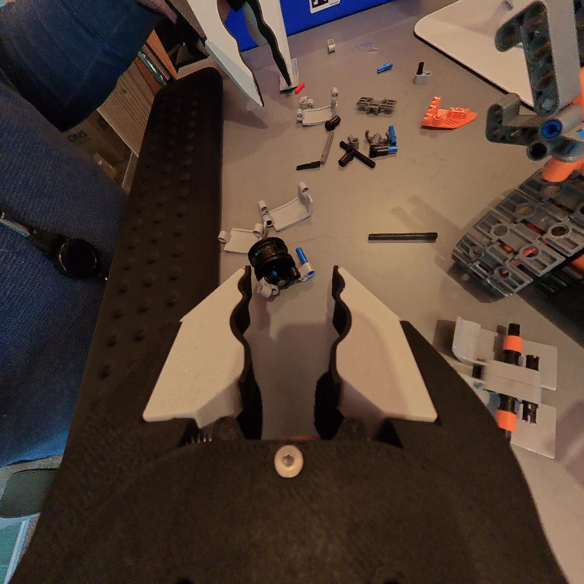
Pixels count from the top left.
[INFO] the black wheel hub at (271, 261) depth estimate: 167 millimetres
[INFO] the small red pin at (299, 88) depth estimate: 291 millimetres
[INFO] the spot at pixel (312, 44) depth estimate: 335 millimetres
[INFO] the black perforated board at (170, 202) depth estimate: 228 millimetres
[INFO] the black axle at (402, 236) depth estimate: 180 millimetres
[INFO] the blue pin at (301, 255) depth estimate: 186 millimetres
